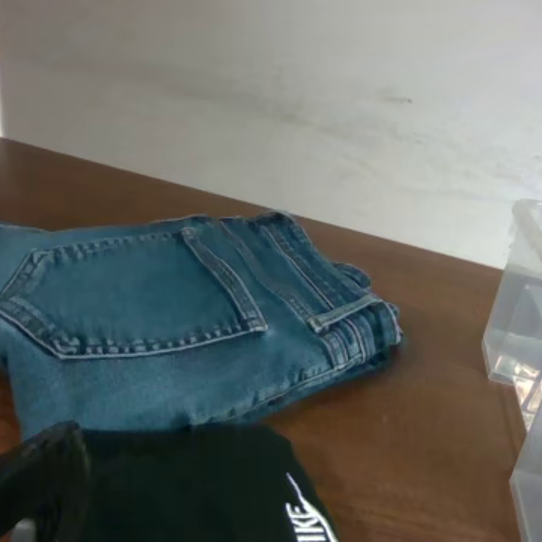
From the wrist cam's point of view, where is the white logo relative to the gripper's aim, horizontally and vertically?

Left by 12 millimetres / down by 132 millimetres

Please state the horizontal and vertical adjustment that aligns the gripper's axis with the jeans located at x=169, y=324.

Left by 102 millimetres / down by 95 millimetres

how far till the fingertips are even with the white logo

87 millimetres

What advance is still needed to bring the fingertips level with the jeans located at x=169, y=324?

194 millimetres

